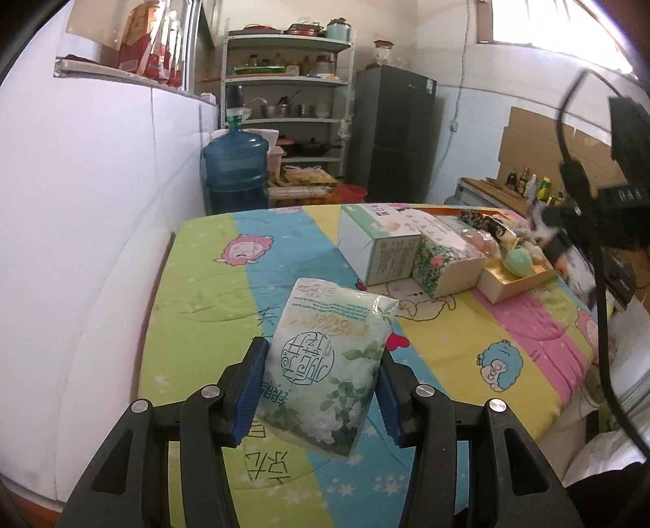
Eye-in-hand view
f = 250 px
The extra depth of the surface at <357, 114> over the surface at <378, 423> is 1736 mm.
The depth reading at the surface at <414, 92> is 1531 mm.
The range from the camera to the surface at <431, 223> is 308 mm.
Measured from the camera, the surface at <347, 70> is 1525 mm away.
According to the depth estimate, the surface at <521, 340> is 224 mm from the camera.
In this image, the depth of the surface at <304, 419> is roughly 88 mm.
